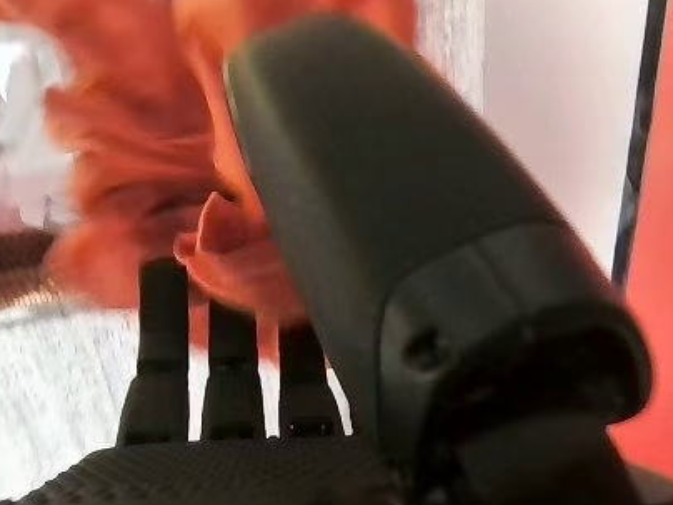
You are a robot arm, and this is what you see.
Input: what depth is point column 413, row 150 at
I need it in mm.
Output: 65 millimeters.
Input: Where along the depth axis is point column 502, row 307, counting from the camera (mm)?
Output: 52 millimeters.
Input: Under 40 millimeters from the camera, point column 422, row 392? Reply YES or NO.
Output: NO.
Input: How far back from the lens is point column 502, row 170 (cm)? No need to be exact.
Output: 6 centimeters.
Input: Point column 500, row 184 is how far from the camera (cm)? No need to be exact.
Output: 6 centimeters.
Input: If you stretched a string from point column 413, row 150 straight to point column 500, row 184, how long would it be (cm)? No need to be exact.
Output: 1 centimeter.
